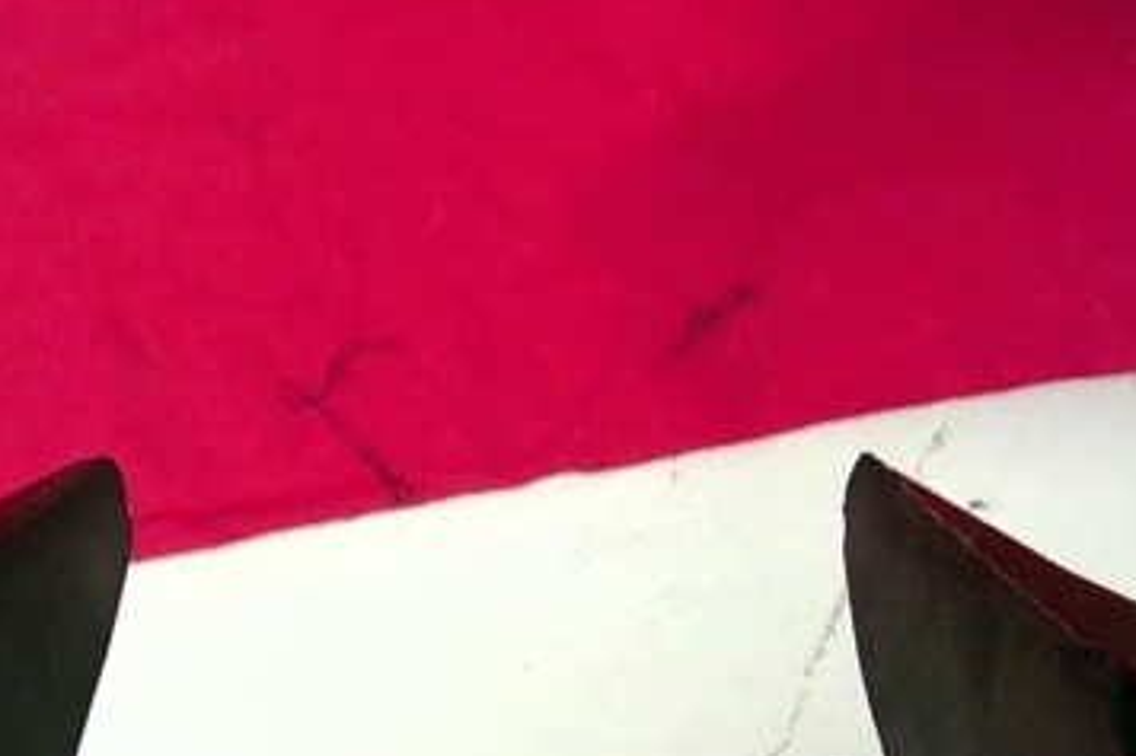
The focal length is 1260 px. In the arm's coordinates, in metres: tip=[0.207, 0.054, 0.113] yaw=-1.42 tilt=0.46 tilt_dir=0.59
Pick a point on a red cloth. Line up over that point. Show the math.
Red cloth: at (358, 43)
Where the gripper would land: (615, 196)
Offset right in the image: about -0.048 m
Offset up in the image: about 0.028 m
Image right, in the arm's axes = (cos(yaw), sin(yaw)) = (cos(-1.42), sin(-1.42)) = (0.150, -0.989)
Image up, in the arm's axes = (-sin(yaw), cos(yaw)) = (0.989, 0.150)
Move = offset right * image right + offset up * image up = -0.048 * (0.150, -0.989) + 0.028 * (0.989, 0.150) = (0.020, 0.052) m
Goal = tip + move = (0.207, 0.054) + (0.020, 0.052) = (0.227, 0.106) m
Distance to move = sqrt(0.020^2 + 0.052^2) = 0.056 m
Lined up to begin with (within 0.02 m)? 0.056 >= 0.02, so no
